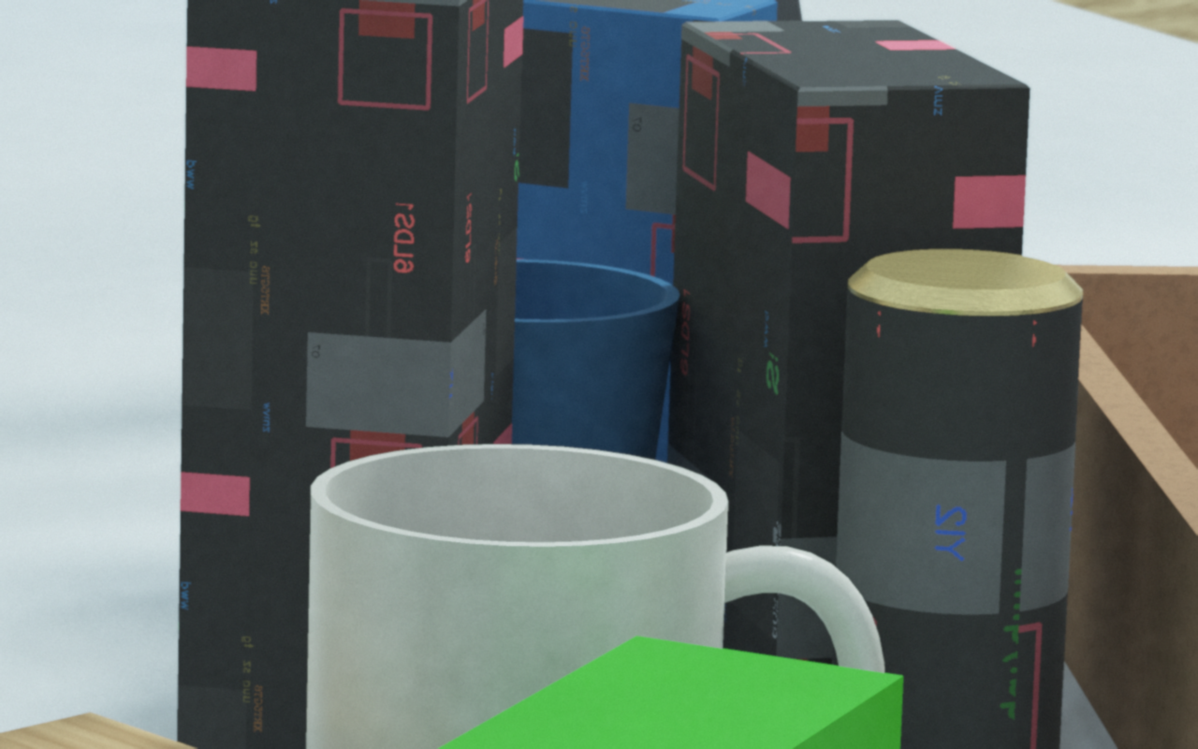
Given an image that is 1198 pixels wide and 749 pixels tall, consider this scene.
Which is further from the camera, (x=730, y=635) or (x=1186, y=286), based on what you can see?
(x=1186, y=286)

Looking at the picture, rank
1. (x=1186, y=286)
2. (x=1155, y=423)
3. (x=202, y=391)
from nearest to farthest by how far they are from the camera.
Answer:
1. (x=202, y=391)
2. (x=1155, y=423)
3. (x=1186, y=286)

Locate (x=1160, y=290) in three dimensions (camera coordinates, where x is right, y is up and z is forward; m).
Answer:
(0.158, 0.024, 1.511)

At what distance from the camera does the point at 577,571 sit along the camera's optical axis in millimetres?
1099

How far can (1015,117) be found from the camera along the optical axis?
1251 millimetres

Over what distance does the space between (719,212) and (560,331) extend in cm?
4.8

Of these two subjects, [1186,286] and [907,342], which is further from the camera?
[1186,286]

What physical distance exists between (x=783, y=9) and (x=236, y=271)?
0.393 m

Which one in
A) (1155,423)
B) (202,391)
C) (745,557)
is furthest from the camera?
(1155,423)

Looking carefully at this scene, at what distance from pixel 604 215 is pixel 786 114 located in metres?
0.162

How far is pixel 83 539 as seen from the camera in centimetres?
148.2

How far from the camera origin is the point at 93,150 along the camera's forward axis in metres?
2.059

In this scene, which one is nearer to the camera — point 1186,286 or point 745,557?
point 745,557

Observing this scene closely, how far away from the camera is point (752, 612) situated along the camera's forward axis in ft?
4.208

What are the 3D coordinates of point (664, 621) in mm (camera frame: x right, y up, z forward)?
(14, -51, 1113)

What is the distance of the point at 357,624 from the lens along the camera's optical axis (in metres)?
1.115

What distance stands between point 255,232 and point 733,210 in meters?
0.132

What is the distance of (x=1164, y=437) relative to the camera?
131.3cm

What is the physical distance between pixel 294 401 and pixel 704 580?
14.0 centimetres

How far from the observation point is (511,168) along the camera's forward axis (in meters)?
1.266

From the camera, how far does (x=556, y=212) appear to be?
140.4cm

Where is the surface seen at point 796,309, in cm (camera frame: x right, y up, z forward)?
(4.6, 1.5, 124.7)

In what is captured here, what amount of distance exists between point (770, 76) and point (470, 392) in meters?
0.103
